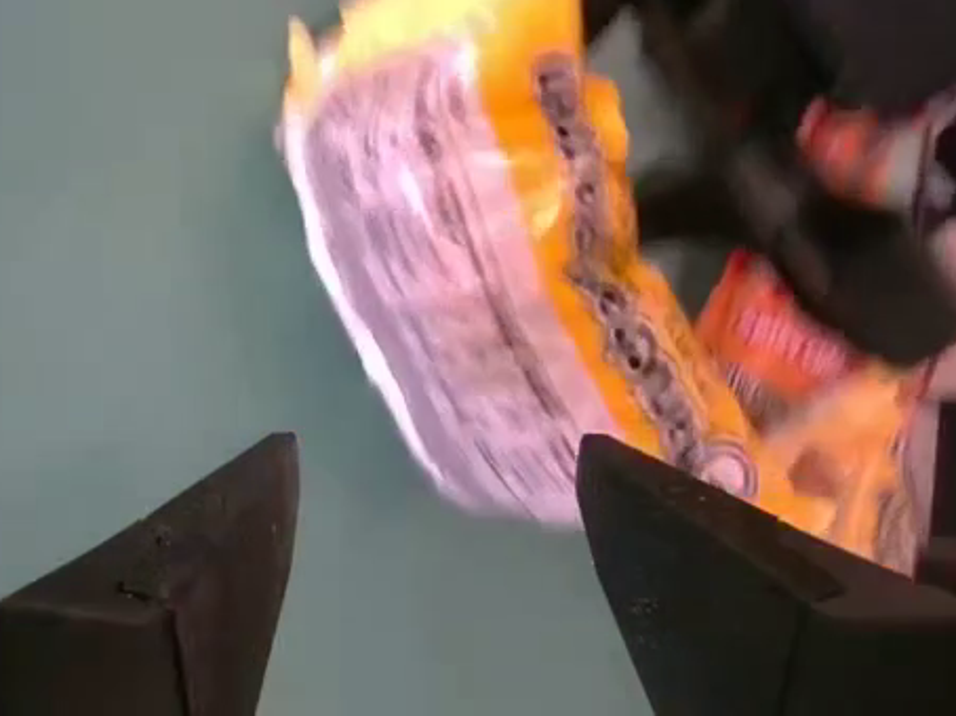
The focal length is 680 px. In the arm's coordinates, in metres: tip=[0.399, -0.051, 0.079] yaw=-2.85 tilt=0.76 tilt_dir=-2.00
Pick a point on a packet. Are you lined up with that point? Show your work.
Packet: pixel (476, 274)
Where the gripper would land if lowered vertically: (256, 469)
Error right in the picture ~ 0.014 m
Error up in the picture ~ 0.035 m
Picture right, in the arm's axes = (cos(yaw), sin(yaw)) = (cos(-2.85), sin(-2.85)) = (-0.958, -0.287)
Picture up, in the arm's axes = (-sin(yaw), cos(yaw)) = (0.287, -0.958)
Move = error right * picture right + error up * picture up = 0.014 * (-0.958, -0.287) + 0.035 * (0.287, -0.958) = (-0.003, -0.038) m
Target = tip + move = (0.399, -0.051) + (-0.003, -0.038) = (0.396, -0.089) m
Length of the move = sqrt((-0.003)**2 + (-0.038)**2) = 0.038 m
Lined up (within 0.02 m)? 0.038 >= 0.02, so no
